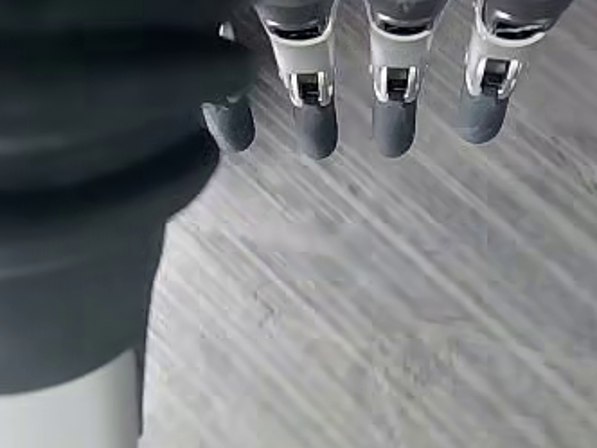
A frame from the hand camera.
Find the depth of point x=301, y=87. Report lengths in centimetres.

16.6 centimetres.

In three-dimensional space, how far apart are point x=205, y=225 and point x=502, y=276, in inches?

17.7 inches.

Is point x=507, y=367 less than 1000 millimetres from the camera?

Yes.

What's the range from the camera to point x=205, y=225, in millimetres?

881 millimetres.

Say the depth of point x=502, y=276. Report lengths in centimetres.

66.1 centimetres.

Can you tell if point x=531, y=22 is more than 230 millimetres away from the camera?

No.

